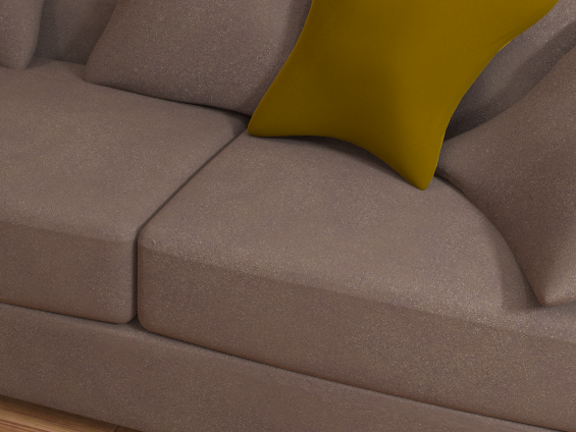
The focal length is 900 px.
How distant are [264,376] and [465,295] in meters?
0.45

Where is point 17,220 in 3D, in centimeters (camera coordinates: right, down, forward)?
(-55, 1, 185)

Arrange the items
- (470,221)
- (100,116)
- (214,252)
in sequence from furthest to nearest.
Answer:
1. (100,116)
2. (470,221)
3. (214,252)

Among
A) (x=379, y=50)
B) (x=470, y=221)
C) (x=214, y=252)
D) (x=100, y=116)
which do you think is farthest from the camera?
(x=100, y=116)

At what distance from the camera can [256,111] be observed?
2.28 metres

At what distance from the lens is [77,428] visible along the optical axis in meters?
2.07

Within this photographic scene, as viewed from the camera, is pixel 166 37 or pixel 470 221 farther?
pixel 166 37

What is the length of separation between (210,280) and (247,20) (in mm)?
823

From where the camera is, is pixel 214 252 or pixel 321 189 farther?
pixel 321 189

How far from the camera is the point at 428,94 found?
198cm

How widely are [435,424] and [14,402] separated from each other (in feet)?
3.27

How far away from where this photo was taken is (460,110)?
2.20 m

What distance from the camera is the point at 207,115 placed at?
7.89ft

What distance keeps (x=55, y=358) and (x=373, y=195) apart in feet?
2.54

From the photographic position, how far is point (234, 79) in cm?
236

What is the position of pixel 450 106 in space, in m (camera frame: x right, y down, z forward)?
(0.36, -0.24, 2.00)

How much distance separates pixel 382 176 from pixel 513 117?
0.31 meters

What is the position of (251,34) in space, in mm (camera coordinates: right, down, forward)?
(-94, -467, 2308)

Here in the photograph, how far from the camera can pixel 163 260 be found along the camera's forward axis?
1.79 m

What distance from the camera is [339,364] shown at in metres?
1.76

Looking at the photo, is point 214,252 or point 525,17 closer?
point 214,252

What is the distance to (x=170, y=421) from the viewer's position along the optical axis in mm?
1956

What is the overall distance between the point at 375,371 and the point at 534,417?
0.31m
